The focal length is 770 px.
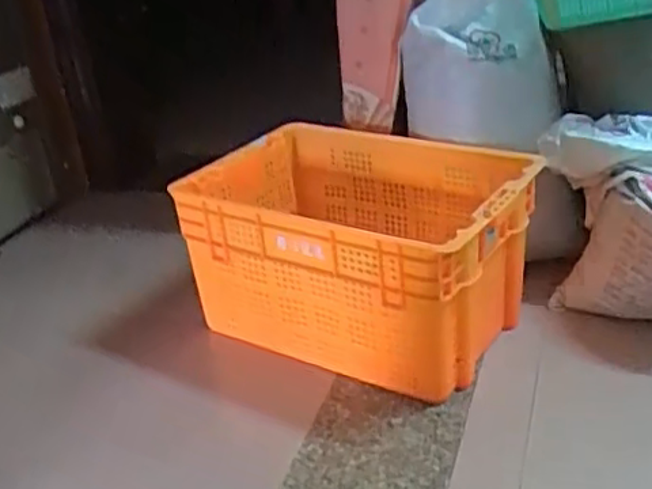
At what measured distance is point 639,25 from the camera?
1.477 m

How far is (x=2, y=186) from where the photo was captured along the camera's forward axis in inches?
76.17

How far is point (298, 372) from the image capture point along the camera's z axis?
1.460 metres

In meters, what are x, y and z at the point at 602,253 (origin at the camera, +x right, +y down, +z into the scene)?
(0.524, 0.017, 1.439)

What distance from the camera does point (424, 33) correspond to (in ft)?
4.682

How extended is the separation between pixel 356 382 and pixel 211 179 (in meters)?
0.469

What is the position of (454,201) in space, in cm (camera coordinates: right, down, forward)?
(25.4, -8.4, 151.1)

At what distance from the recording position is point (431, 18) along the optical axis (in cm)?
139.1

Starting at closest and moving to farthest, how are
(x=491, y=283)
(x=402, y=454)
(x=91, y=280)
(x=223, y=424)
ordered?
(x=402, y=454) < (x=491, y=283) < (x=223, y=424) < (x=91, y=280)

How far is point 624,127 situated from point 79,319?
1.234 m

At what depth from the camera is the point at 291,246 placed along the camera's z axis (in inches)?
50.70

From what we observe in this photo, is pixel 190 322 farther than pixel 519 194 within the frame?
Yes

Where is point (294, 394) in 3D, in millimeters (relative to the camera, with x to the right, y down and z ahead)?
(-61, 287, 1476)

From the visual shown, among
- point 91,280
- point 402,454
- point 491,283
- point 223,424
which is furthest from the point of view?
point 91,280

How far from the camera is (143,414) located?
5.405ft

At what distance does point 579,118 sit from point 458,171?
0.272m

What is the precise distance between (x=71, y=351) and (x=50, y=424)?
17.8cm

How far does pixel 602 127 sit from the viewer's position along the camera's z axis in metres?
1.548

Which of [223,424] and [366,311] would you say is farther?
[223,424]

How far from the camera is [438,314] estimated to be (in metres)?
1.199

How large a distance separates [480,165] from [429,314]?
33.4 cm

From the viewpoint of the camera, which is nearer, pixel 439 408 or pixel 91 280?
pixel 439 408

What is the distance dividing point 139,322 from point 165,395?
7.00 inches
